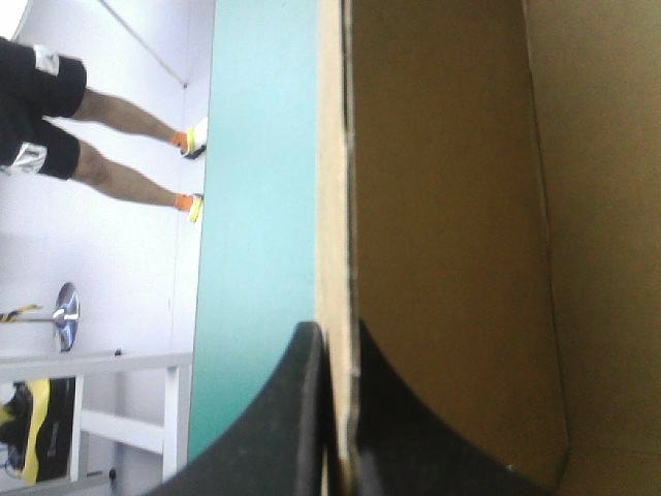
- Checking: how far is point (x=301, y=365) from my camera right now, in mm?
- roughly 94 mm
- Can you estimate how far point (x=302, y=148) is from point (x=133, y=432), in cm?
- roughly 199.9 cm
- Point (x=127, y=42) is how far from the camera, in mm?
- roughly 2903 mm
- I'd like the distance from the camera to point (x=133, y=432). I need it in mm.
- roughly 2072 mm
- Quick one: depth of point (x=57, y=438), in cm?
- roughly 288.5 cm
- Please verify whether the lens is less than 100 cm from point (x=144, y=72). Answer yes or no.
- no
